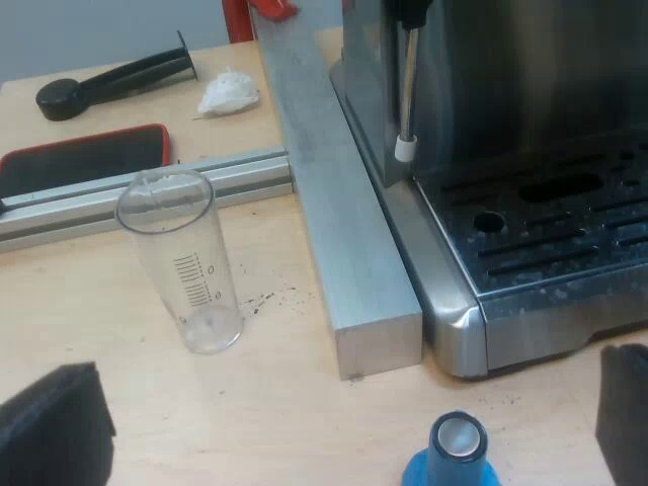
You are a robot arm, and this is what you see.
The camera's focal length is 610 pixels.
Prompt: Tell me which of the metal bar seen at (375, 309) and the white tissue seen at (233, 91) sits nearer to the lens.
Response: the metal bar

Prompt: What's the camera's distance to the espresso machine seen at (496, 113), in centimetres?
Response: Somewhere near 39.5 cm.

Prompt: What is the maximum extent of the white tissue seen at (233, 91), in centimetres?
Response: It's about 5.8 cm long.

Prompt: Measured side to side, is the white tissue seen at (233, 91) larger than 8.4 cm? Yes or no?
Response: no

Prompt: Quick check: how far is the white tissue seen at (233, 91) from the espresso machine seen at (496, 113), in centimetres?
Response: roughly 28.2 cm

